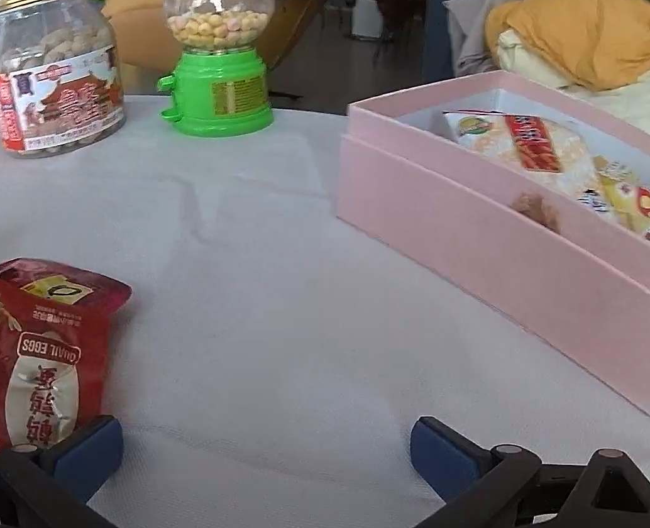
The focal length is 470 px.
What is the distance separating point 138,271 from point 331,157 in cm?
17.0

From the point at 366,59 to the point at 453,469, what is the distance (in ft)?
10.052

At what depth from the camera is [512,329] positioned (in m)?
0.204

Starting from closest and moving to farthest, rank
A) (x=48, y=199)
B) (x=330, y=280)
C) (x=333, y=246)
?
1. (x=330, y=280)
2. (x=333, y=246)
3. (x=48, y=199)

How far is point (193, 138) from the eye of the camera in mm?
352

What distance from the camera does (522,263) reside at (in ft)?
0.630

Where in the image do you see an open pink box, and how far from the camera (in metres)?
(542, 263), 0.185 metres

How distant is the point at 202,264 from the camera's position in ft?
0.735

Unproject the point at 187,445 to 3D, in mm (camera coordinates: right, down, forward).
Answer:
(-46, 61, 145)

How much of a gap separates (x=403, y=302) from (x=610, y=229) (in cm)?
9.9

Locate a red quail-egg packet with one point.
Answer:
(7, 364)

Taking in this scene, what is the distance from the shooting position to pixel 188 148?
1.100 feet

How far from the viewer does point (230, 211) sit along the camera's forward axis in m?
0.264

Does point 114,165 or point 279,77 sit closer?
point 114,165

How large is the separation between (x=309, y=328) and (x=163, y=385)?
0.213ft

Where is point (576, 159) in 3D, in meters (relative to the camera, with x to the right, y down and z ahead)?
(0.142, -0.061, 0.232)

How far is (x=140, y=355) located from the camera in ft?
0.574

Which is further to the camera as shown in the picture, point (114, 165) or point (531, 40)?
point (531, 40)

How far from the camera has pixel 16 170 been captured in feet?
1.017
